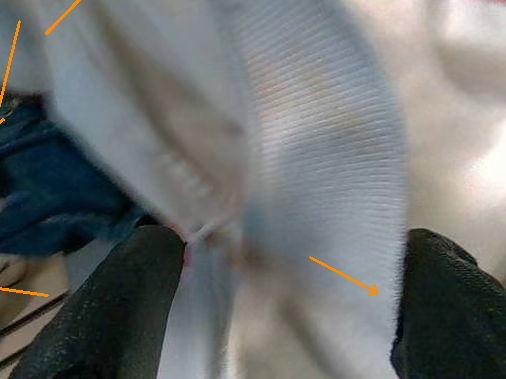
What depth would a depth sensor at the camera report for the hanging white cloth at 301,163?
approximately 8.6 cm
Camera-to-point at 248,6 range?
approximately 8.0 cm
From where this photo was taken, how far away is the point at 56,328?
approximately 6.4 cm
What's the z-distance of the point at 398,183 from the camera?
approximately 7.8 cm
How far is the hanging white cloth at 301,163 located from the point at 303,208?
approximately 1.0 cm
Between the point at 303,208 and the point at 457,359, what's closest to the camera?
the point at 457,359
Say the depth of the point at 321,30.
approximately 7.3 cm
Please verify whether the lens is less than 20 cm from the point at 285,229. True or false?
true
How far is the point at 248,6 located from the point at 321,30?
approximately 1.5 cm
